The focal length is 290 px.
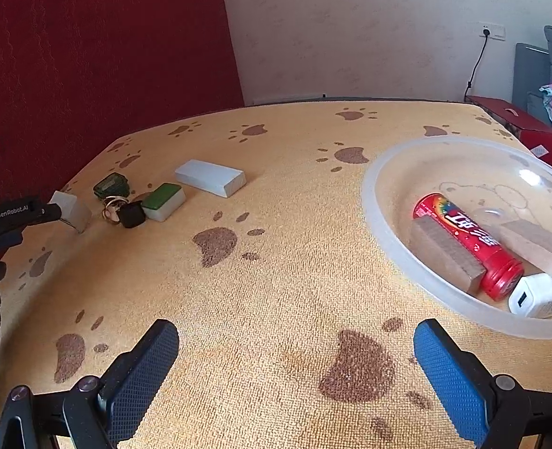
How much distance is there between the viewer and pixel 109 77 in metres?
0.573

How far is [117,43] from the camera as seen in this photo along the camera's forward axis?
0.576 metres

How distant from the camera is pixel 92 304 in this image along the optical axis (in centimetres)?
20.6

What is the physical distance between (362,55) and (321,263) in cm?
147.7

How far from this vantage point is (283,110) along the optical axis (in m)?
0.478

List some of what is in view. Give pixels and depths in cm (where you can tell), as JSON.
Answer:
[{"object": "red curtain", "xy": [84, 21]}, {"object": "clear bowl", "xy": [371, 207]}, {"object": "red tube", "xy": [462, 220], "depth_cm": 16.7}, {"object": "white charger", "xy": [537, 296], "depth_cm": 11.1}]

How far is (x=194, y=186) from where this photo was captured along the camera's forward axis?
31.7 centimetres

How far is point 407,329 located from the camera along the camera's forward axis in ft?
0.490

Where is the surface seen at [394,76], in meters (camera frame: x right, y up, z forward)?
(0.611, 0.791, 1.307)

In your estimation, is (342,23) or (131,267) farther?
(342,23)

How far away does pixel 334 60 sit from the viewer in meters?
1.344

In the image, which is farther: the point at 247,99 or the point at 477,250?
the point at 247,99

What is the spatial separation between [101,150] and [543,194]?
783 mm

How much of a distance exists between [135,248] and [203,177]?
103 mm

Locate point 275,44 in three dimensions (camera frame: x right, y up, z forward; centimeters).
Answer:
(-2.2, 96.6, 134.9)

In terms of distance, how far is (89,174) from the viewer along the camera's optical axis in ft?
1.498

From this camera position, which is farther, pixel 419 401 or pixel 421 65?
pixel 421 65

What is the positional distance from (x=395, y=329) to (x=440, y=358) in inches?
2.93
